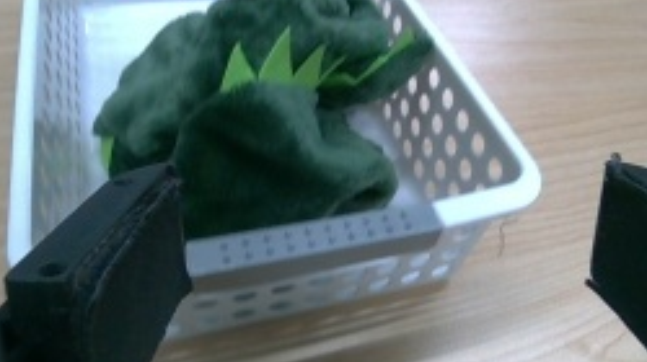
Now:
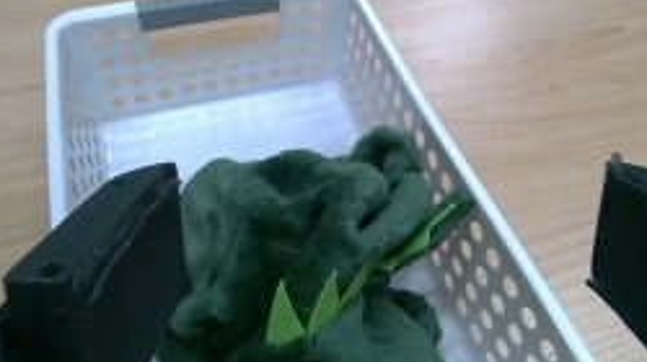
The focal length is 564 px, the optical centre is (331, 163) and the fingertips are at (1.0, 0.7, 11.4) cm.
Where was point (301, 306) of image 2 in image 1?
[254, 57]
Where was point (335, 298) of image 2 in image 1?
[288, 63]
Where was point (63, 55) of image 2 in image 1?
out of view
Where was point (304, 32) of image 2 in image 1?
out of view
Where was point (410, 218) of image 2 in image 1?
[370, 29]
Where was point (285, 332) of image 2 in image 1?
[237, 77]
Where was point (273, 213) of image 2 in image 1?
[236, 9]
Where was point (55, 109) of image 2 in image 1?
out of view
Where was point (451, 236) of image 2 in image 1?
[410, 89]
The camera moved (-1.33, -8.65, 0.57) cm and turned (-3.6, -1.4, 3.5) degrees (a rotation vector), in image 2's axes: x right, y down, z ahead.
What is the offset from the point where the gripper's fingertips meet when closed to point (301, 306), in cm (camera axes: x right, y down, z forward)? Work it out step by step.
Same point in image 1: (254, 57)
Lens distortion: small
With the camera's turn undone = (254, 57) rotated by (3.6, 1.4, -3.5) degrees = (260, 25)
Shift in y = 25 - 306 = -281 px
Pixels from centre = 25 - 163 = -138 px
Depth = (focal length * move down - pixels from centre * move ahead) / shift = (564 * (-8.65) - (-138) * 0.57) / (-281) = (-4878.6 - (-78.66)) / (-281) = -4799.94 / (-281) = 17.1 cm
Right of the camera = (x - centre x) * depth / focal length = (301 - 331) * 17.1 / 564 = -0.9 cm
Down from the camera = (y - centre y) * depth / focal length = (306 - 163) * 17.1 / 564 = 4.3 cm
Offset = (right, down, depth) - fingertips = (-0.9, 4.3, 17.1) - (1.0, 0.7, 11.4) = (-1.9, 3.6, 5.7) cm
Between the fingers? no
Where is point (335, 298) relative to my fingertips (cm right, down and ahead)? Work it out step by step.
Same point in image 1: (288, 63)
Lens distortion: small
With the camera's turn undone = (288, 63) rotated by (3.6, 1.4, -3.5) degrees = (294, 29)
Shift in y = 29 - 298 = -269 px
Pixels from centre = 29 - 163 = -134 px
Depth = (focal length * move down - pixels from centre * move ahead) / shift = (564 * (-8.65) - (-134) * 0.57) / (-269) = (-4878.6 - (-76.38)) / (-269) = -4802.22 / (-269) = 17.9 cm
Right of the camera = (x - centre x) * depth / focal length = (335 - 331) * 17.9 / 564 = 0.1 cm
Down from the camera = (y - centre y) * depth / focal length = (298 - 163) * 17.9 / 564 = 4.3 cm
Offset = (right, down, depth) - fingertips = (0.1, 4.3, 17.9) - (1.0, 0.7, 11.4) = (-0.9, 3.6, 6.5) cm
Between the fingers? no
